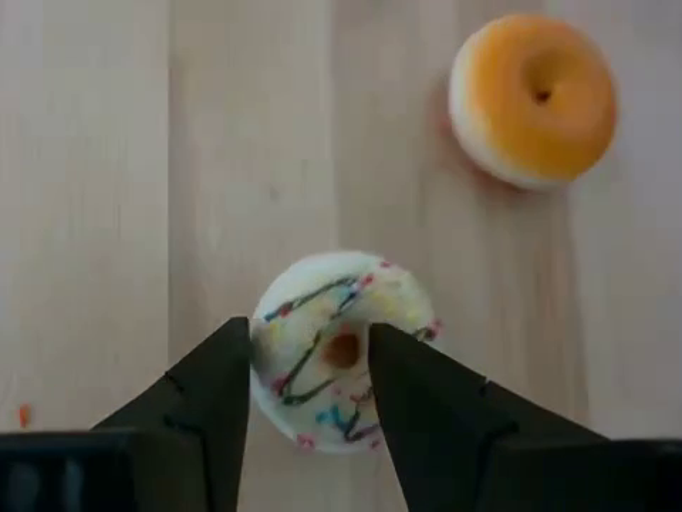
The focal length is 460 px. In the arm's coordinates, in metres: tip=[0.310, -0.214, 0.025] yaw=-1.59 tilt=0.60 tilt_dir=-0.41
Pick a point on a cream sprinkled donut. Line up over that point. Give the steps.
Cream sprinkled donut: pixel (341, 346)
Spot straight below the gripper: (312, 340)
Error right in the image ~ 0.008 m
Error up in the image ~ -0.002 m
Image right, in the arm's axes = (cos(yaw), sin(yaw)) = (cos(-1.59), sin(-1.59)) = (-0.019, -1.000)
Image up, in the arm's axes = (-sin(yaw), cos(yaw)) = (1.000, -0.019)
Move = error right * image right + error up * image up = 0.008 * (-0.019, -1.000) + (-0.002) * (1.000, -0.019) = (-0.002, -0.008) m
Target = tip + move = (0.310, -0.214) + (-0.002, -0.008) = (0.308, -0.222) m
Length of the move = sqrt((-0.002)**2 + (-0.008)**2) = 0.008 m
Already lined up (within 0.02 m)? 0.008 < 0.02, so yes
